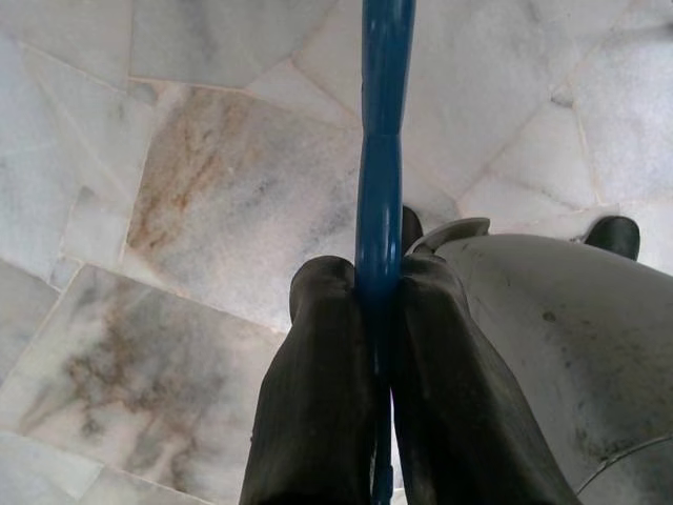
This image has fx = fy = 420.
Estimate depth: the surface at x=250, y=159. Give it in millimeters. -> about 612 millimeters
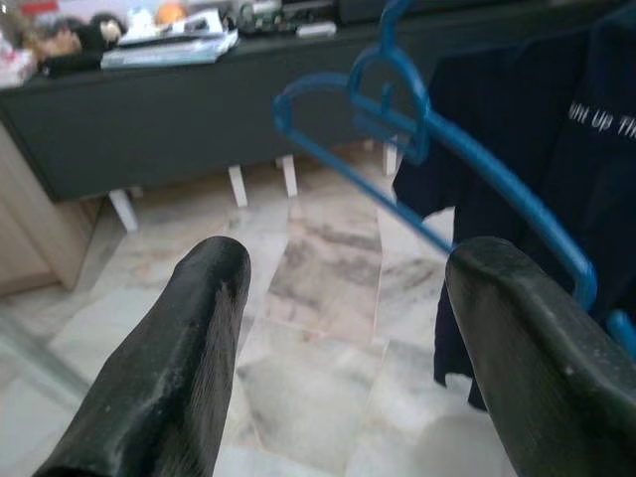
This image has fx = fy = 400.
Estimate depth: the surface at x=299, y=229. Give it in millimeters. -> about 1378 millimeters
